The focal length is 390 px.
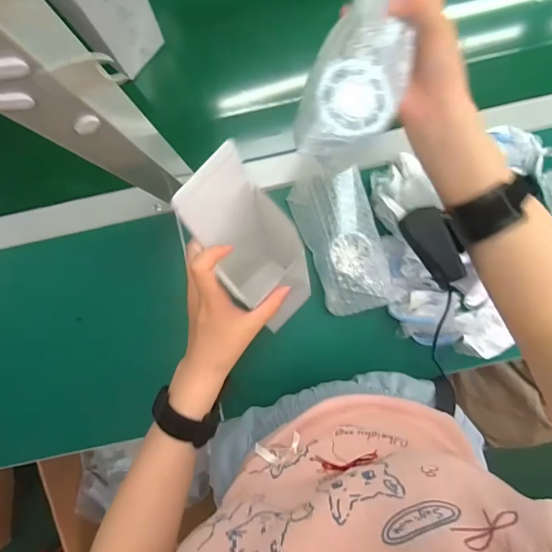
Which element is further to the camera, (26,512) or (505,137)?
(26,512)

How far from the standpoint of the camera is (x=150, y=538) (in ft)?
1.070

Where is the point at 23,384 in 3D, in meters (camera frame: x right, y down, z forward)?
(-0.347, 0.149, 0.524)

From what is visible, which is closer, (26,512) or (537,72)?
(537,72)

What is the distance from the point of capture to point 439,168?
0.319 meters

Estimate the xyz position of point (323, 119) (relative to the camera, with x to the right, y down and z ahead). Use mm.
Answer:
(34, -112, 274)

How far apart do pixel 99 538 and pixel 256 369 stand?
258mm

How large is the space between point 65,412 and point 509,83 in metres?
0.903

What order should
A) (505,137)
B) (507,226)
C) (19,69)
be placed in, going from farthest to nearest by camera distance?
1. (505,137)
2. (507,226)
3. (19,69)

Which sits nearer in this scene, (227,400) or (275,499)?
(275,499)

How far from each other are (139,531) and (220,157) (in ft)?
1.021

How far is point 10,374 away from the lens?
533 mm

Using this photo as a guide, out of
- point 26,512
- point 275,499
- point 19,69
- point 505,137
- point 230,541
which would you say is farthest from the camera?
point 26,512

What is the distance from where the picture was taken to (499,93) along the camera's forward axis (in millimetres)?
702

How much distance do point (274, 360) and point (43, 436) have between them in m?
0.329

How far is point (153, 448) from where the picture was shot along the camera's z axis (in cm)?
33.7

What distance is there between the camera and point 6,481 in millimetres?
1059

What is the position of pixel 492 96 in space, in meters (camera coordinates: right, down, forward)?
(0.398, -0.331, 0.712)

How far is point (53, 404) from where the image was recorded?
0.535 m

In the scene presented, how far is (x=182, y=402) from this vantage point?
34.0 centimetres

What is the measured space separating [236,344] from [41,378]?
36.0 centimetres

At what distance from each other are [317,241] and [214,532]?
13.30 inches

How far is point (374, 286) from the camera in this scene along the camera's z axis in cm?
45.9
